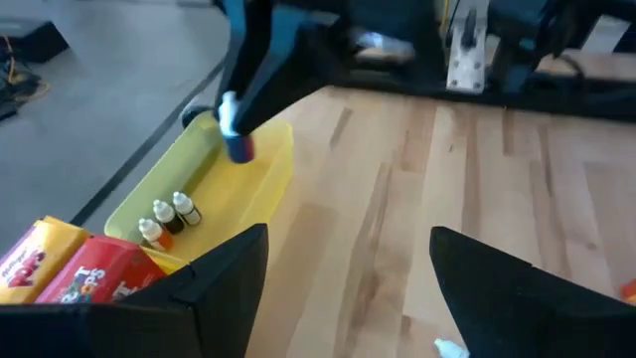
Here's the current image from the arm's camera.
**Question:** Tell me the distance from the viewpoint to the spot at pixel 37,166. Answer in cm. Format: JSON
**Answer:** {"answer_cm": 170.9}

**Question:** Can you tell if the spot at pixel 151,21 is closer to the camera than the spot at pixel 484,200? Format: JSON
**Answer:** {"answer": false}

**Question:** I'd like the distance from the camera to the spot at pixel 328,225. Answer in cm. Format: JSON
**Answer:** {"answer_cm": 35.2}

**Question:** What's the distance to the spot at pixel 284,254 from the camera position? Answer in cm. Format: JSON
**Answer:** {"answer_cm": 33.4}

**Question:** Which is more close to camera, the spot at pixel 225,304 or the spot at pixel 574,149? Format: JSON
**Answer:** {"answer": "spot at pixel 225,304"}

